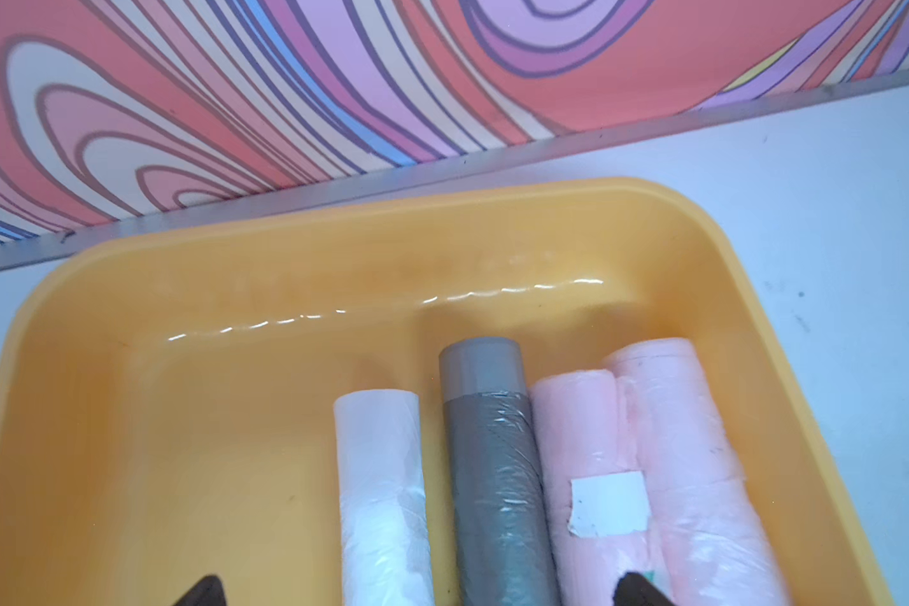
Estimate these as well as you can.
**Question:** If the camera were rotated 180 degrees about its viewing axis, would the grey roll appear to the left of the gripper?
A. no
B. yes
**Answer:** B. yes

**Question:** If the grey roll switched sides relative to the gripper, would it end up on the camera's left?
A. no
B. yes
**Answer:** B. yes

